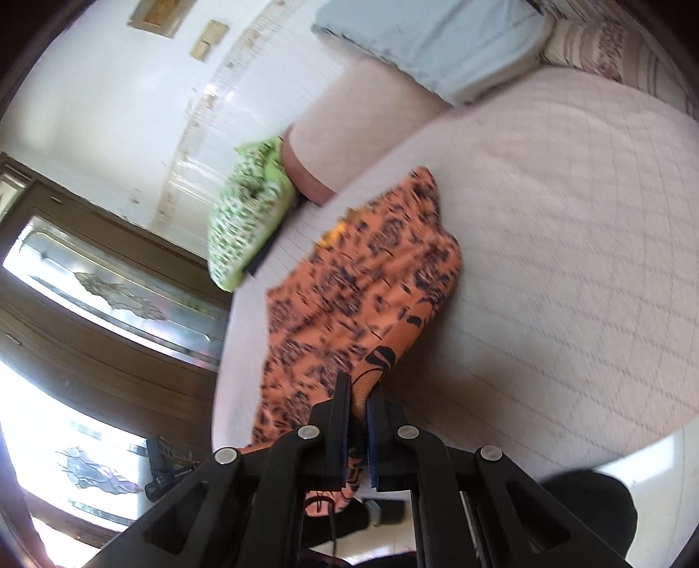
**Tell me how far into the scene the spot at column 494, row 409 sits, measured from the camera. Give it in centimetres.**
Roughly 22.1 centimetres.

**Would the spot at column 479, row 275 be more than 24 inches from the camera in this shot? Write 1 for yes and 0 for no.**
0

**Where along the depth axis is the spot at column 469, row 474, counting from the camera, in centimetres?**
Roughly 6.2 centimetres.

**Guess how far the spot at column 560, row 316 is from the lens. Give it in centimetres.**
Roughly 20.0 centimetres.

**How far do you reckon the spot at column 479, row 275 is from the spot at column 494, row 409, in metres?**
Roughly 0.154 metres.

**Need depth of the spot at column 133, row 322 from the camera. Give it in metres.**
Roughly 0.961 metres.

